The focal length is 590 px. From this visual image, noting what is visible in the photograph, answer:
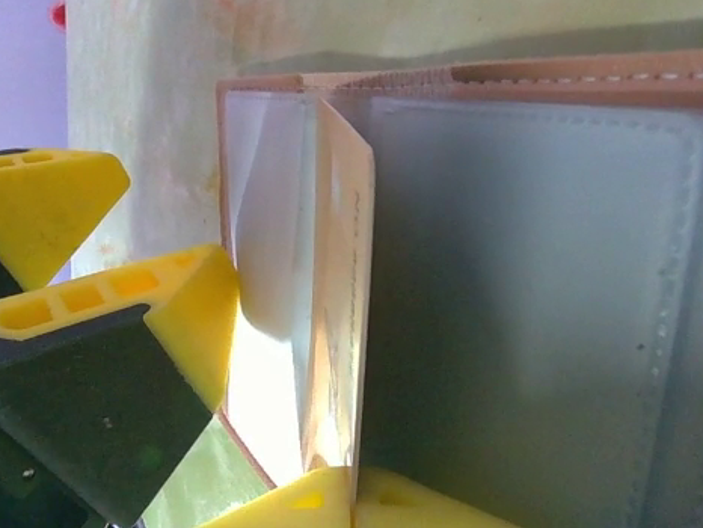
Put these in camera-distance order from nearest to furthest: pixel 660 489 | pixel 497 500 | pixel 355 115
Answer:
pixel 660 489 → pixel 497 500 → pixel 355 115

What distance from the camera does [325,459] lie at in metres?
0.117

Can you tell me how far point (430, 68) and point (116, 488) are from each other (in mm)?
112

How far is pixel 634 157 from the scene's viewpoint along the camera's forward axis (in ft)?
0.204

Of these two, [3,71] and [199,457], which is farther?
[3,71]

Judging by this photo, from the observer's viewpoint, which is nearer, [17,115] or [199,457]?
[199,457]

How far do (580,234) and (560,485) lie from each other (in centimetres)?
3.2

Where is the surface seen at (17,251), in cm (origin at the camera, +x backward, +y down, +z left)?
(-21.1, -0.5, 12.2)

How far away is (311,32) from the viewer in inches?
5.15

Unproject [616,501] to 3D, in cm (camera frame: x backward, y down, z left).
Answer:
(-6.7, 2.7, -3.0)

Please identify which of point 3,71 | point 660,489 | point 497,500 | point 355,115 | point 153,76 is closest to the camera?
point 660,489

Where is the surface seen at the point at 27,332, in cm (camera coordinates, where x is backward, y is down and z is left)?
(-11.5, 1.4, 6.5)

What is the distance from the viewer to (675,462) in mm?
61

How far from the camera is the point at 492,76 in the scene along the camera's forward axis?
0.264 ft

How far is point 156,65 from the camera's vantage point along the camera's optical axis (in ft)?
0.821

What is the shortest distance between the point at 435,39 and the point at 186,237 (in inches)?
5.87

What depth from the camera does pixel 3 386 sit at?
108 mm

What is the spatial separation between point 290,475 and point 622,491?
0.304 ft

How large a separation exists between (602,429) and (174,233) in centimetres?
19.8

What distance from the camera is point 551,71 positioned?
0.072 meters

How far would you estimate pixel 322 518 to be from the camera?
74 millimetres

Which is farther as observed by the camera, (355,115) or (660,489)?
(355,115)

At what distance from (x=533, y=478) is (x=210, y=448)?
15.7 centimetres
